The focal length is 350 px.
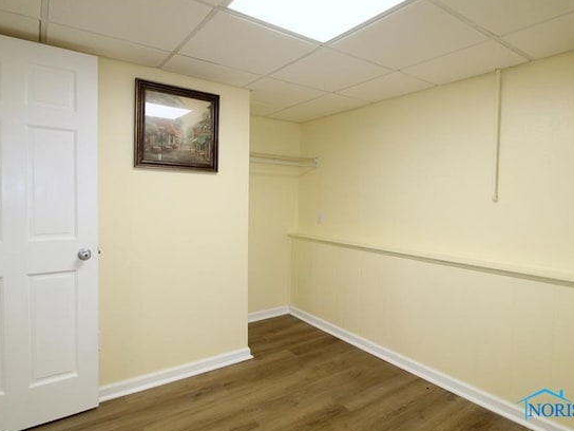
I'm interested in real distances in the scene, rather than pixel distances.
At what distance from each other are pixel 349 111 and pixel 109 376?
122 inches

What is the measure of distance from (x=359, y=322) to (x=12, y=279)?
2.71 meters

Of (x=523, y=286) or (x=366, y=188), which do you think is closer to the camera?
(x=523, y=286)

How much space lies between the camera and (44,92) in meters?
2.12

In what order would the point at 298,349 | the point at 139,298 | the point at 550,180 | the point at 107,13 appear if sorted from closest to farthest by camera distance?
the point at 107,13 → the point at 550,180 → the point at 139,298 → the point at 298,349

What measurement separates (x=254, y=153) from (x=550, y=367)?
3.06m

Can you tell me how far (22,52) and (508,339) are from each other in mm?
3468

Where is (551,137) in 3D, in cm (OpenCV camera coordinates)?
(166, -49, 214)

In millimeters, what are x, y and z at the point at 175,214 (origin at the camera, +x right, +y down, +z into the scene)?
(-845, -4, 2700)

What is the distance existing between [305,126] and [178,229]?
2180 mm

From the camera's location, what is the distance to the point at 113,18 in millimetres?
1850

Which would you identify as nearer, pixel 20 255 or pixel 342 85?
pixel 20 255

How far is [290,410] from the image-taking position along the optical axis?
233 centimetres

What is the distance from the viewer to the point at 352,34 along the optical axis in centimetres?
196

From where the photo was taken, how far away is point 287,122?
4.19 metres

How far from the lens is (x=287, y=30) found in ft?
6.38

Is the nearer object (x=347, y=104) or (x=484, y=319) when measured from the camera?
(x=484, y=319)

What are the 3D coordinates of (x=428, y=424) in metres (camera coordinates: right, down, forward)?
(0.90, 1.32, 2.19)

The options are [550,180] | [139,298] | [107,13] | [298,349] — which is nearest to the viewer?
[107,13]

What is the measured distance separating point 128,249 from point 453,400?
2.53 metres

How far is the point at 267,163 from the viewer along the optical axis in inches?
159

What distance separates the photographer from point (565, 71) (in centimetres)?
207

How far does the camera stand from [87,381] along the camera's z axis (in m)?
2.30
